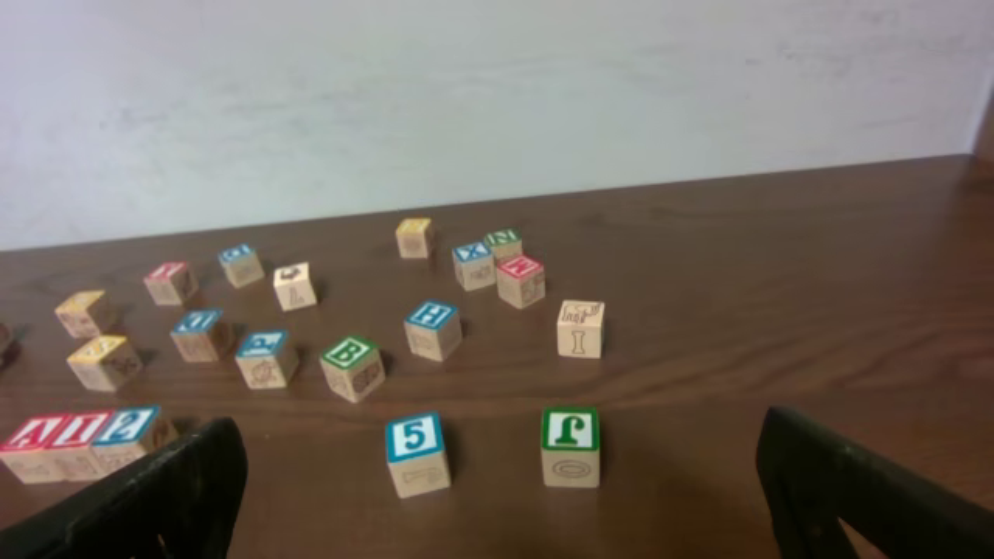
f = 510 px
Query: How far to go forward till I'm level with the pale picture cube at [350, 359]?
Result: about 21.2 cm
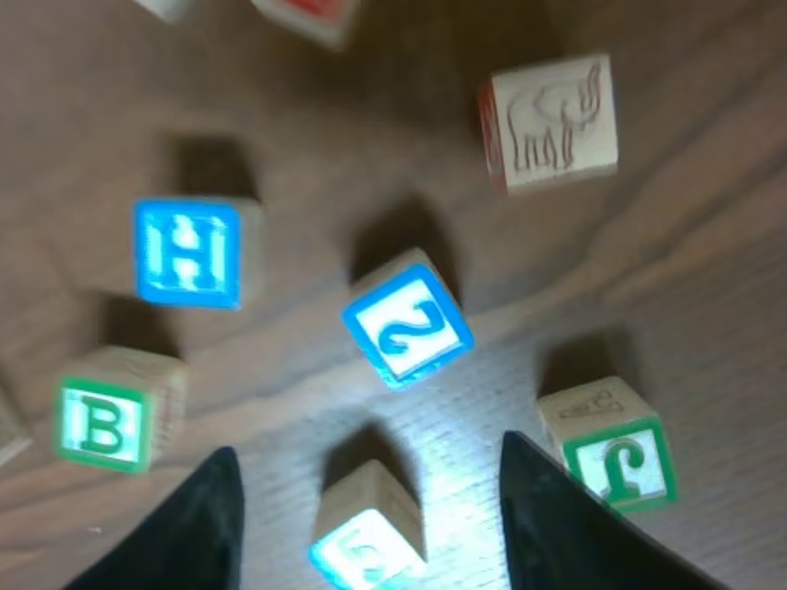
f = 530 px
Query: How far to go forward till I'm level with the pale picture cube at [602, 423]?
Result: about 5.9 cm
